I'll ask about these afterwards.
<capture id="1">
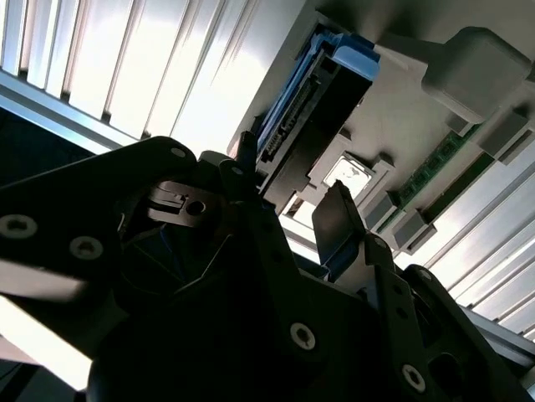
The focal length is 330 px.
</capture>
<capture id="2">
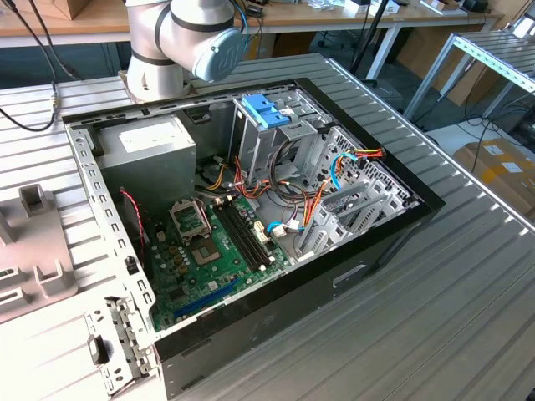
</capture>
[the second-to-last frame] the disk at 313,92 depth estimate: 0.129 m
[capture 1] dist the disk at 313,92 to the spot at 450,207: 0.253 m
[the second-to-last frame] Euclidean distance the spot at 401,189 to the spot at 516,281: 0.183 m
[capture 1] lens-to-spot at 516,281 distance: 0.355 m
